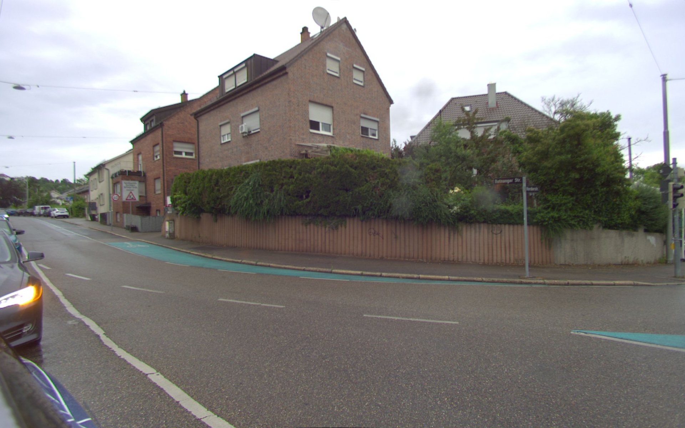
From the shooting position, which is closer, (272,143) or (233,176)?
(233,176)

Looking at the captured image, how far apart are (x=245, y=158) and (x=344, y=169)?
29.2ft

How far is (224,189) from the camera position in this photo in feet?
55.2

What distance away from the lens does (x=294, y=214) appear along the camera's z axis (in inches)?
607

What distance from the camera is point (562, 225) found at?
14.1 metres

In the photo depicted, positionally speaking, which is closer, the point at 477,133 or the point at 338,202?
the point at 338,202

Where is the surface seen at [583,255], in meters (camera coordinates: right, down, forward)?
(10.09, 1.68, 14.57)

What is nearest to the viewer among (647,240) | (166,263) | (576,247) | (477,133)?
(166,263)

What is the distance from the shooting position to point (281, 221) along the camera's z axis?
626 inches

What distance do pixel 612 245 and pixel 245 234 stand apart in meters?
16.0

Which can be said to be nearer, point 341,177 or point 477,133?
point 341,177

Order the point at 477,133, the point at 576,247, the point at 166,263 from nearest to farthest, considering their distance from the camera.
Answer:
the point at 166,263 → the point at 576,247 → the point at 477,133

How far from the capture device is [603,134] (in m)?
14.7

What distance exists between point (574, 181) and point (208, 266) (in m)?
14.1

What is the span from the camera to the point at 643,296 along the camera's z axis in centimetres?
822

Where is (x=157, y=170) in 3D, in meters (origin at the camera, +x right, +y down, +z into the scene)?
(-15.44, -3.57, 30.68)

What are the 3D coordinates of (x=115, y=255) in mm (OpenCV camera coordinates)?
(-9455, 1787, 15202)

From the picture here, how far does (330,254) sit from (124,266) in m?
7.52

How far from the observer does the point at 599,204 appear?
1427 cm

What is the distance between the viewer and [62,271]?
34.8ft

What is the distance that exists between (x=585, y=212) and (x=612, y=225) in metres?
2.23

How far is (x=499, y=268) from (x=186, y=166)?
26.4 m

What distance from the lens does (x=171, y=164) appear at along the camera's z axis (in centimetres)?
2960
